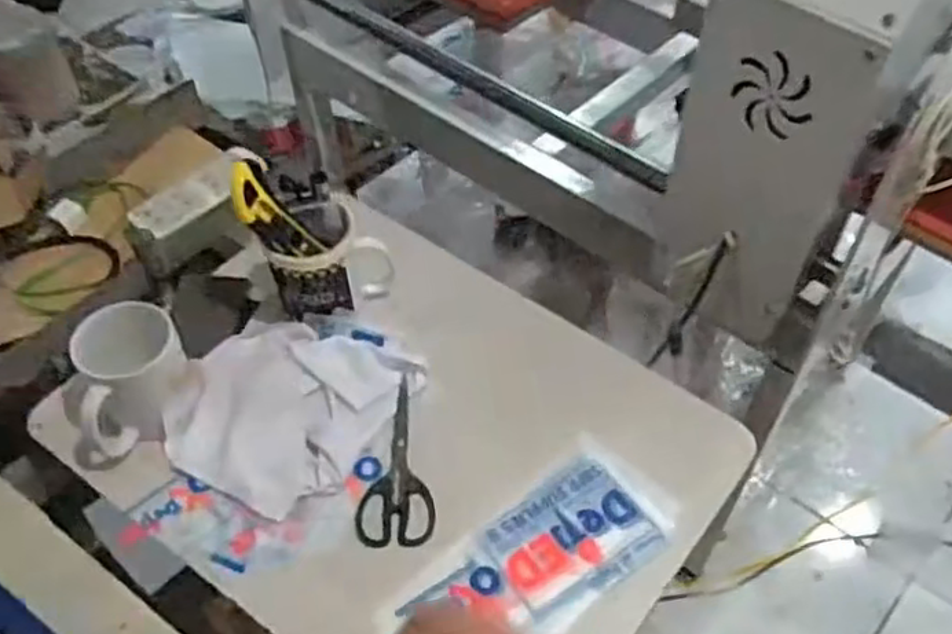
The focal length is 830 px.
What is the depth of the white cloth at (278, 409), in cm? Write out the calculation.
Edges: (365, 331), (239, 503)
Physical span across the view ≈ 18.9 cm
Apparent span = sqrt((365 - 239)^2 + (503 - 331)^2) = 213 px
Distance from the camera = focal length * physical span / apparent span = 830 * 18.9 / 213 = 73.6 cm
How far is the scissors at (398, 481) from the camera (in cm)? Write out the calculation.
Edges: (403, 378), (403, 547)
Physical span across the view ≈ 14.8 cm
Apparent span = 547 - 378 = 169 px
Distance from the camera = focal length * physical span / apparent span = 830 * 14.8 / 169 = 72.7 cm
